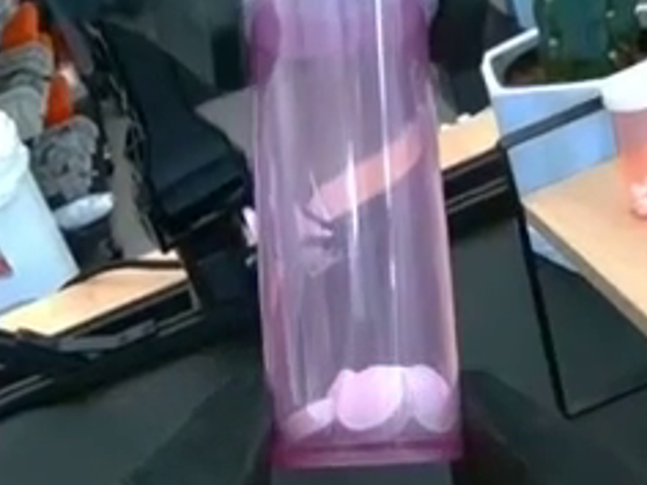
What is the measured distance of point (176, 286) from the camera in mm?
745

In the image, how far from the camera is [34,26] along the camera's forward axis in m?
3.05

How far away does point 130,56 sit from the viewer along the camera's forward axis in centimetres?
58.8

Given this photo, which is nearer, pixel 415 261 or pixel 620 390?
pixel 415 261

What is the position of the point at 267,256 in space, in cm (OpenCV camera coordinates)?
(-0.7, 0.2, 10.7)

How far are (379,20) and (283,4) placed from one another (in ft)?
0.04

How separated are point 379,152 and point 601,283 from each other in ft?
0.97

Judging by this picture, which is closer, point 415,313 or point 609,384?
point 415,313

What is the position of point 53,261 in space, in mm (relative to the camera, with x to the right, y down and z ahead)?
(-762, 55, 2443)

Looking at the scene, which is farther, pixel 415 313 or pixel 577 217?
pixel 577 217

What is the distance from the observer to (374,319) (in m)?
0.10

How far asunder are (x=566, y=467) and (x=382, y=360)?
27 mm

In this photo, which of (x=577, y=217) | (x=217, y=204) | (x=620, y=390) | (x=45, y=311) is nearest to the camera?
(x=577, y=217)

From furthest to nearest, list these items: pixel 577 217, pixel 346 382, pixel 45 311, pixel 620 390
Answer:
pixel 45 311, pixel 620 390, pixel 577 217, pixel 346 382

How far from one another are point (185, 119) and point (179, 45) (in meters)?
0.50

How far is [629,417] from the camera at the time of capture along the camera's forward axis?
496 millimetres

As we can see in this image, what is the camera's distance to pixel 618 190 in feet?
1.38

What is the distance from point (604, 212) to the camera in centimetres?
40.9

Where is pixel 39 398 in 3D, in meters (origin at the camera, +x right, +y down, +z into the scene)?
(-0.224, 0.124, 0.682)

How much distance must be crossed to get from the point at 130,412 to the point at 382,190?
1.876 feet

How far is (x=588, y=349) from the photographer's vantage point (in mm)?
551

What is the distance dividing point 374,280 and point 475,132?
0.74 m

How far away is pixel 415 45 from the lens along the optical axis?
0.11 m
